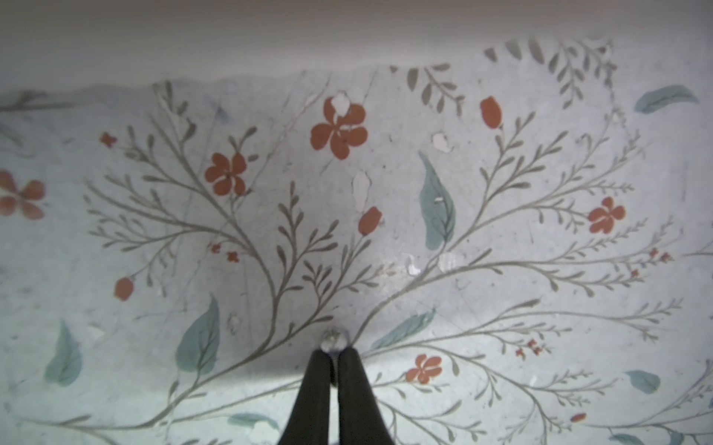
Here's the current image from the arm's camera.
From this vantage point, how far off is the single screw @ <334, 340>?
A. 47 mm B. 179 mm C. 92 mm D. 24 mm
C. 92 mm

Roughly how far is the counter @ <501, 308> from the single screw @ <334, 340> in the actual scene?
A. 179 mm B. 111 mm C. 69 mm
C. 69 mm

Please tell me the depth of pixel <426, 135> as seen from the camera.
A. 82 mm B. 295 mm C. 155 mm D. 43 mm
A. 82 mm

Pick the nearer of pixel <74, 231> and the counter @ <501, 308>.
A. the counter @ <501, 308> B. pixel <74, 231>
B. pixel <74, 231>

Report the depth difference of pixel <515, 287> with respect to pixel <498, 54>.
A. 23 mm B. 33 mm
A. 23 mm

